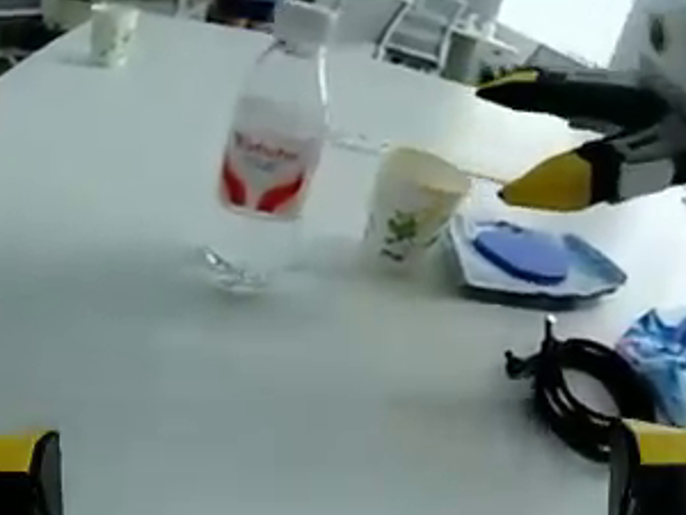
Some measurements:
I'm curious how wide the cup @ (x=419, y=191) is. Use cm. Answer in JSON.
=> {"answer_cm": 5.7}
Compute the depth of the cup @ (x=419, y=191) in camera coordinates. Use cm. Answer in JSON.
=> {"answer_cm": 33.0}
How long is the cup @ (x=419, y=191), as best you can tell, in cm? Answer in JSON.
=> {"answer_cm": 9.3}
